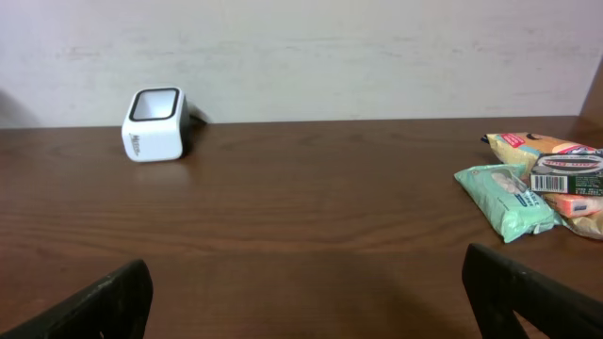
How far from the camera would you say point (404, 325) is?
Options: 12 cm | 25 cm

25 cm

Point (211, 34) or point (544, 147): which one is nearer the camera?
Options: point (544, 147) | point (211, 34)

point (544, 147)

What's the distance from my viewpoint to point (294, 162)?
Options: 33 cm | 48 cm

48 cm

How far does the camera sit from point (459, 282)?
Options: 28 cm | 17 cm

28 cm

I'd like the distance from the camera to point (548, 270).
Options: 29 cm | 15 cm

29 cm

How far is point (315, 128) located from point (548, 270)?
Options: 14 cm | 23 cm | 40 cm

40 cm

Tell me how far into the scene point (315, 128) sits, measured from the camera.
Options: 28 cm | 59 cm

59 cm

